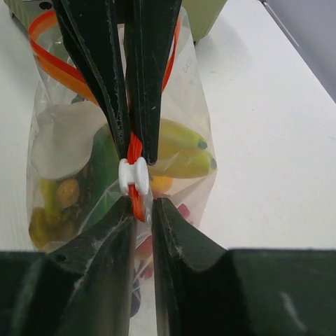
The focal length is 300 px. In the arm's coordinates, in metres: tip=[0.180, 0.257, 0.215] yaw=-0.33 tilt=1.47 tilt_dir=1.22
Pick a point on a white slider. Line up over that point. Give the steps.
White slider: pixel (134, 175)
Where the gripper would land: (92, 291)
Offset right in the image ≈ -0.010 m (measured parallel to the ground, though from here the point appears right of the landing spot)
Offset up in the image ≈ -0.001 m
Image right, in the arm's axes = (cos(yaw), sin(yaw)) = (cos(-0.33), sin(-0.33)) = (0.946, -0.324)
Image up, in the arm's axes = (-sin(yaw), cos(yaw)) = (0.324, 0.946)
Move = offset right × image right + offset up × image up = -0.010 × (0.946, -0.324) + (-0.001) × (0.324, 0.946) = (-0.010, 0.002) m
Target = tip + move = (0.180, 0.257) + (-0.010, 0.002) = (0.170, 0.259) m
Distance to move = √((-0.010)² + 0.002²) = 0.010 m
Already lined up (within 0.02 m)? 0.010 < 0.02, so yes
